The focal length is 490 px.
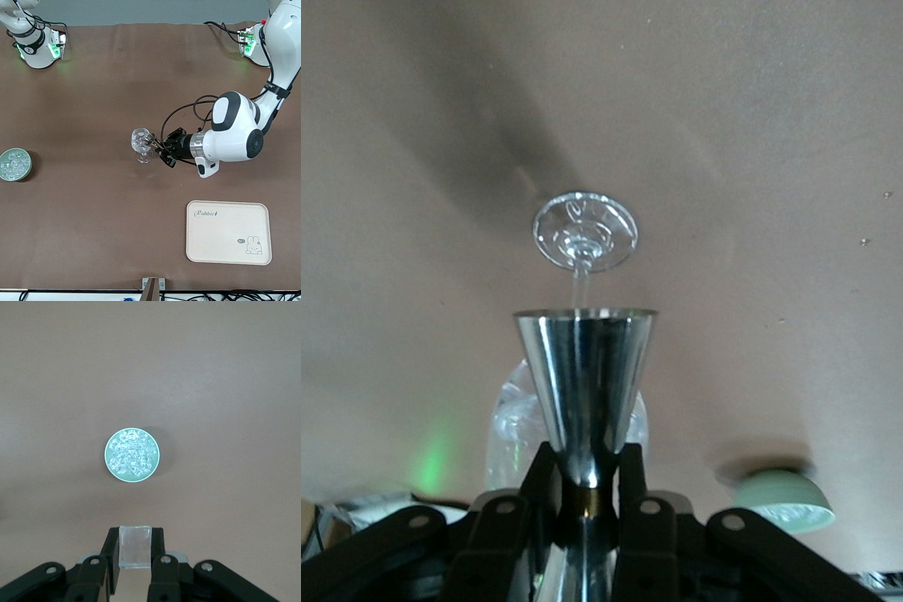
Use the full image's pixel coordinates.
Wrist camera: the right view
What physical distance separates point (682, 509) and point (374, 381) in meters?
0.44

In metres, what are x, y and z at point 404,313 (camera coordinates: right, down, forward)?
(-0.162, 0.011, 0.403)

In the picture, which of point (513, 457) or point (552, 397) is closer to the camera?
point (552, 397)

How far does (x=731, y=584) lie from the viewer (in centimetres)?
10.4

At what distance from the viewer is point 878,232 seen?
1.029 ft

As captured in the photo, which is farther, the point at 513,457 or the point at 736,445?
the point at 736,445

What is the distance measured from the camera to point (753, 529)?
0.11 m

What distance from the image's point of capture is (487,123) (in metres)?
0.27

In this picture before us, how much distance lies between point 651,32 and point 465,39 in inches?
3.48

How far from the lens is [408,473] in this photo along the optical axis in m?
0.69

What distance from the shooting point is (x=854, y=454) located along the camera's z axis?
0.59 m

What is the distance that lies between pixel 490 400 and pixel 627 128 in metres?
0.34

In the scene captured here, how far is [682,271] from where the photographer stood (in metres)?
0.35

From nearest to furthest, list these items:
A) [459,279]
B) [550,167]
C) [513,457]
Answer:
[513,457], [550,167], [459,279]

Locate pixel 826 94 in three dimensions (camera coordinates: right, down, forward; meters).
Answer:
(0.115, -0.106, 0.245)

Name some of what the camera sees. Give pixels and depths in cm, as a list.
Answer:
- shiny silver hourglass measure [585,383]: 12.4 cm

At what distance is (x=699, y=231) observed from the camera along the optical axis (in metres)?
0.32

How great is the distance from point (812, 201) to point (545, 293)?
0.20m
